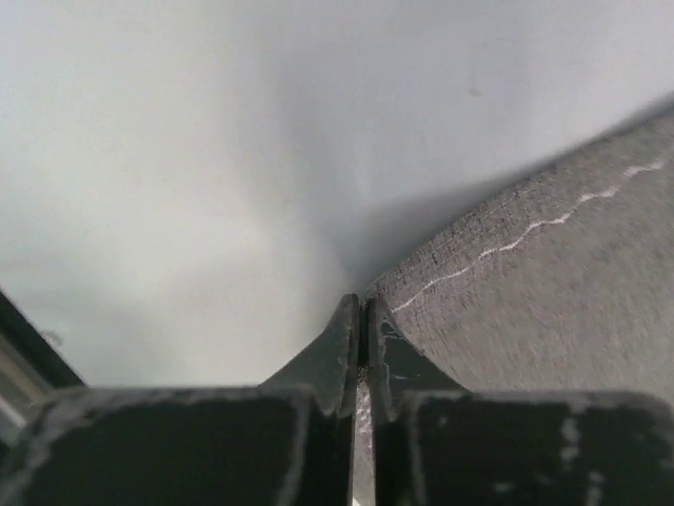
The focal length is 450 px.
Input: Find the distance between the spot at (334, 327) and the camera. Tell me briefly.
Output: Approximately 0.11 metres.
Input: I need to know: is the spot at (431, 287) over 0.4 metres from the camera?
Output: nope
Input: I'm wondering how far the spot at (231, 34) is from the spot at (334, 327). Tell me briefly.
Output: Roughly 0.08 metres.
Input: camera to the spot at (8, 278) longer than camera to the spot at (513, 284)?
Output: nope
Input: Camera distance of the spot at (589, 113)? Tell me briefly.
Output: Roughly 0.15 metres from the viewpoint.
Input: which one is more distant the spot at (231, 34) or the spot at (291, 292)
Answer in a sentence.
Output: The spot at (291, 292), it's more distant.
